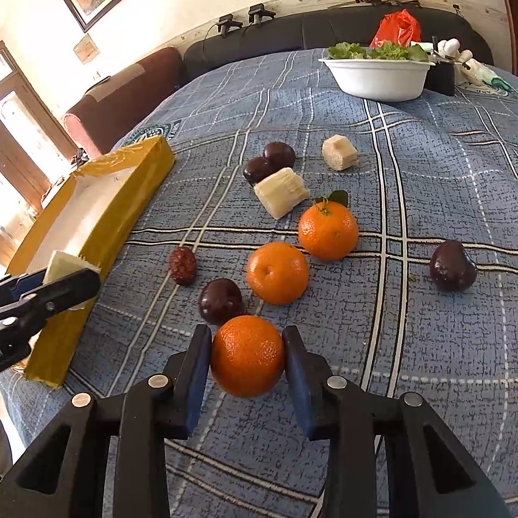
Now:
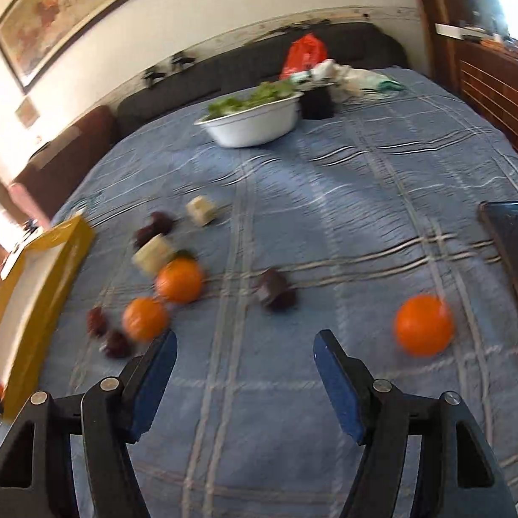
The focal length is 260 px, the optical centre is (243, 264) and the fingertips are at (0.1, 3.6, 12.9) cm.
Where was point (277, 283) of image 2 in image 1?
[459, 258]
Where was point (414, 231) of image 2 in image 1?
out of view
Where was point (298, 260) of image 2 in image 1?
[459, 237]
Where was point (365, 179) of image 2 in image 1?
[507, 171]
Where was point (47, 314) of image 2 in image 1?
[109, 242]
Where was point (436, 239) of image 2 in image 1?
out of view
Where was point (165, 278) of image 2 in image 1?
[314, 223]
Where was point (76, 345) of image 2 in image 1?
[146, 292]
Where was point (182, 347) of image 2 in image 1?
[328, 316]
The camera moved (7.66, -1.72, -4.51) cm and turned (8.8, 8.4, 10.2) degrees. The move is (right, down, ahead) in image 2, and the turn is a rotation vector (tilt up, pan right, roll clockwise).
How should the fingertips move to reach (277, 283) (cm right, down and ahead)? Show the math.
In image 1: (459, 258)
Lens distortion: too large to triangulate
Depth by eye ≈ 16.5 cm
Right of the camera = (x - centre x) * depth / focal length = (277 - 243) * 16.5 / 260 = 2.2 cm
Down from the camera = (y - centre y) * depth / focal length = (283 - 264) * 16.5 / 260 = 1.2 cm
From the fingertips = (right, down, depth) - fingertips = (2.2, 1.2, 16.5) - (0.1, 3.6, 12.9) = (2.1, -2.4, 3.6) cm
Between the fingers? no
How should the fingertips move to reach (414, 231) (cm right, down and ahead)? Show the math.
In image 1: out of view, so can't triangulate
Depth by eye ≈ 15.4 cm
Right of the camera ≈ 12.0 cm
Down from the camera ≈ -2.4 cm
From the fingertips = (right, down, depth) - fingertips = (12.0, -2.4, 15.4) - (0.1, 3.6, 12.9) = (11.9, -6.0, 2.5) cm
Between the fingers? no
